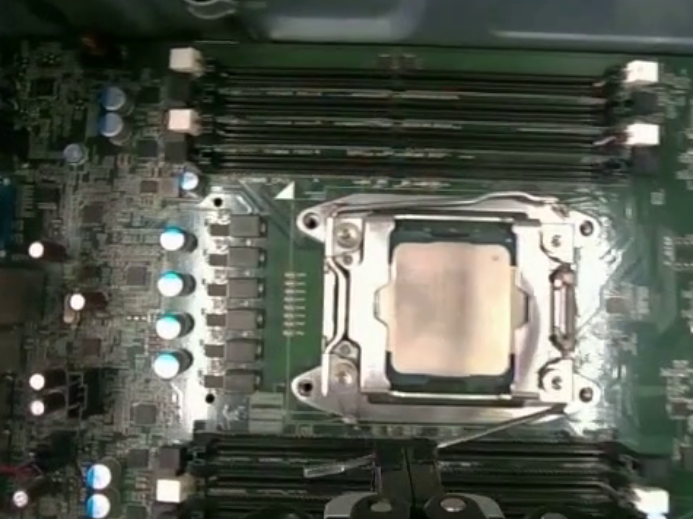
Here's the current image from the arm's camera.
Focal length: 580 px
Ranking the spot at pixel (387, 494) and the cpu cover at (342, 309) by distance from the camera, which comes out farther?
the cpu cover at (342, 309)
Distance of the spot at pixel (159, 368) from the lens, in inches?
7.5 inches.
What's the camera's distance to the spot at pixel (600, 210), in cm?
19.5 centimetres from the camera.
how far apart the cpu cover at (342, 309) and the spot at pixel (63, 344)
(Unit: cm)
Looks like 9.4 centimetres.
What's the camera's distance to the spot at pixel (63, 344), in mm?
The spot at pixel (63, 344) sits about 197 millimetres away.
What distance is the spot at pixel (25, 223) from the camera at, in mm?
I'd say 199 millimetres.
